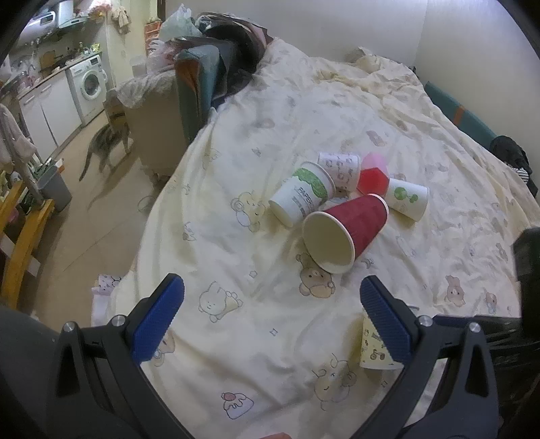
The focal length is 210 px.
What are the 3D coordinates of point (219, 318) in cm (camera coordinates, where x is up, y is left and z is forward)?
(-10.8, 5.5, 19.8)

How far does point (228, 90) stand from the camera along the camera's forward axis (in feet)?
1.985

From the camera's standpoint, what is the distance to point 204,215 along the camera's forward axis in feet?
0.888

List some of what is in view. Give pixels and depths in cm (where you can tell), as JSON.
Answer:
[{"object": "red-pink faceted cup", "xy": [373, 176], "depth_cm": 34.6}, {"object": "patterned white cup", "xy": [339, 169], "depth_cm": 33.3}, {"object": "cat", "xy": [108, 145]}, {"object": "red ribbed cup", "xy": [344, 233], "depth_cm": 22.3}, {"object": "green-banded white cup", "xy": [302, 198], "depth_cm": 28.0}, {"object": "green-print cup", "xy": [407, 198], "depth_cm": 31.5}]

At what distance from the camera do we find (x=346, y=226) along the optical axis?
0.228 metres

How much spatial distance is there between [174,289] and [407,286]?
1.046 ft

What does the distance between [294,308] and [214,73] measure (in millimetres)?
589

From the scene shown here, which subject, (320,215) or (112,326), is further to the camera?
(320,215)

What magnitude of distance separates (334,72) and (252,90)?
2.436 feet

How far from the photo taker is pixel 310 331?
0.675ft

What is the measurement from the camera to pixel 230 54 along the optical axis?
1.786 ft

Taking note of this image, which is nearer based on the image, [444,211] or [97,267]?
[444,211]

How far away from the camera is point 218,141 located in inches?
13.63

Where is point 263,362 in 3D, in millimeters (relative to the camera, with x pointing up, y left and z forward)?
(-138, 8, 162)

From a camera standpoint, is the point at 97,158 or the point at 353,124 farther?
the point at 97,158

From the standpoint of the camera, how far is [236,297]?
230mm

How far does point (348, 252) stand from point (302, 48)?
1610 mm

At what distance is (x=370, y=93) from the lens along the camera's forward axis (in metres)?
0.871
